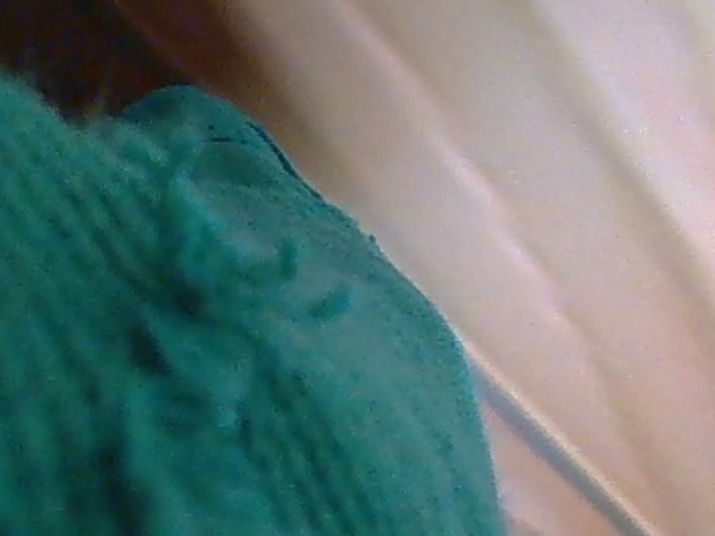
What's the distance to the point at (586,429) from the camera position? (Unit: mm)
The point at (586,429) sits about 372mm away.
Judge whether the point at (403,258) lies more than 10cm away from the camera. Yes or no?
Yes
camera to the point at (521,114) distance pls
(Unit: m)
It's about 0.252m away.
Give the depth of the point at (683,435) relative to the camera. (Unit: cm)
I'd estimate 35.3cm.
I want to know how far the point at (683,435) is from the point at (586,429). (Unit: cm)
I'd say 4.2cm.
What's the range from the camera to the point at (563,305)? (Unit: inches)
About 12.4in from the camera.
